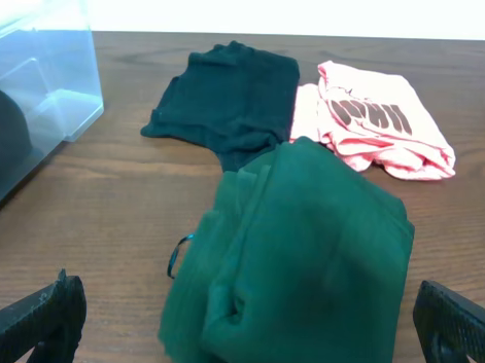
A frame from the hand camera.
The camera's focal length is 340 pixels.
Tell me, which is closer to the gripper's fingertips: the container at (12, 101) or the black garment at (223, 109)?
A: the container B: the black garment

A

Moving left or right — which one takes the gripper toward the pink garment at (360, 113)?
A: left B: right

B

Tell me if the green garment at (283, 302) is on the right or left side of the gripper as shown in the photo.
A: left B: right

B

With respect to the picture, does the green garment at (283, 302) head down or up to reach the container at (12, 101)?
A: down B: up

B

